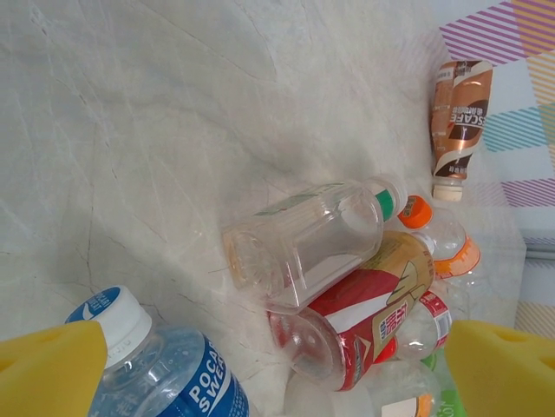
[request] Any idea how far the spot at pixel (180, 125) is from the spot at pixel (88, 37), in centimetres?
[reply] roughly 6.2 centimetres
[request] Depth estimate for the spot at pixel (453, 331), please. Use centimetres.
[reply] roughly 9.1 centimetres
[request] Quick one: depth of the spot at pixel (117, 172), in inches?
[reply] roughly 7.0 inches
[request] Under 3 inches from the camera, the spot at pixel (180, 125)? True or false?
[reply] false
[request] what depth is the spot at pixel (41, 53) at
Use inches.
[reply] roughly 6.1 inches
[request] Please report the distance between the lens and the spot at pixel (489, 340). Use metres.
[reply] roughly 0.077 metres
